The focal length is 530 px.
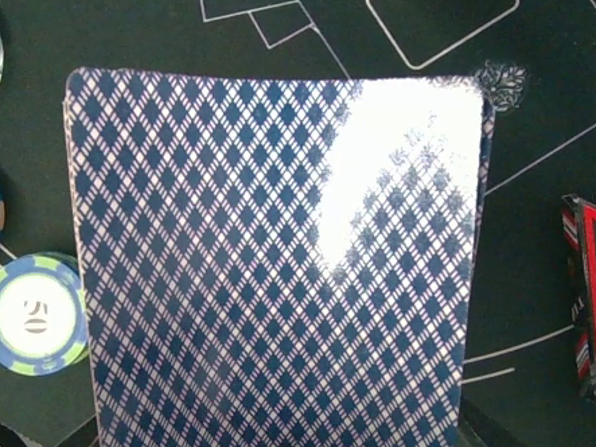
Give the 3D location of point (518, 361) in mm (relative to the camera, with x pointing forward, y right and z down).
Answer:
(184, 76, 48)

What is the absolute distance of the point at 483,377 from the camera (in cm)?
18.4

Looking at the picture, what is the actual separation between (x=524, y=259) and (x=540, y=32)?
0.080m

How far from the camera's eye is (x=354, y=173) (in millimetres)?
76

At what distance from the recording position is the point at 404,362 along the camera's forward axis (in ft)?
0.256

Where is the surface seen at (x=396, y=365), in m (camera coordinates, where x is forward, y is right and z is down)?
(0.078, 0.014, 0.021)

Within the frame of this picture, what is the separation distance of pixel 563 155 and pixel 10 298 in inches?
7.68

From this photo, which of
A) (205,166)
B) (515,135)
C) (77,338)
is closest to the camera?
(205,166)

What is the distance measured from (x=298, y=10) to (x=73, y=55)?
8.4 centimetres

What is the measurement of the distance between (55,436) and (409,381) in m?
0.157

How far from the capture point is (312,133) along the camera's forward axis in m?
0.076

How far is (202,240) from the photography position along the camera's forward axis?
0.074 m

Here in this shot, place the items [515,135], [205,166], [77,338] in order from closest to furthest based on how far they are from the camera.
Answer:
[205,166], [77,338], [515,135]

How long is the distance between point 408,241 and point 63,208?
150mm

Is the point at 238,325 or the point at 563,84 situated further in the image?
the point at 563,84

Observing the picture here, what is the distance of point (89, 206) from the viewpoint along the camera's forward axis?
0.068 m

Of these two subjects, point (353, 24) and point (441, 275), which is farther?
point (353, 24)

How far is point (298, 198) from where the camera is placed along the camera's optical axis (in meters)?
0.076

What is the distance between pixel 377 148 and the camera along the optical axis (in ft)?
0.249

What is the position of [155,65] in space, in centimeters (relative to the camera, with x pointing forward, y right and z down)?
(19.0, -5.2, -5.7)

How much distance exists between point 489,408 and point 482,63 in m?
0.120

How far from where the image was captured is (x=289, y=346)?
0.077 metres
